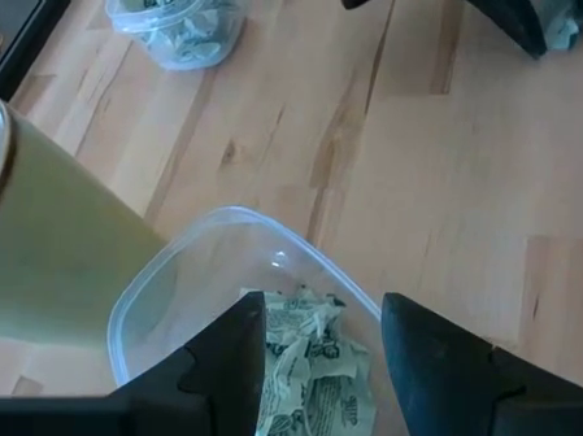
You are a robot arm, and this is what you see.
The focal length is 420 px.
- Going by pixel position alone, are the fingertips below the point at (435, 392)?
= no
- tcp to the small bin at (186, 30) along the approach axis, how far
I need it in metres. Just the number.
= 0.215
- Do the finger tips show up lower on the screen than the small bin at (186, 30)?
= yes
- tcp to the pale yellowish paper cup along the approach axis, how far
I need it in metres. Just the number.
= 0.041
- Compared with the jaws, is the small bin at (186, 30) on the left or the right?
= left
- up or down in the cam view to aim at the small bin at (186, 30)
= up
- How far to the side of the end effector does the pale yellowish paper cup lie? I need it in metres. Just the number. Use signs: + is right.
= -0.108
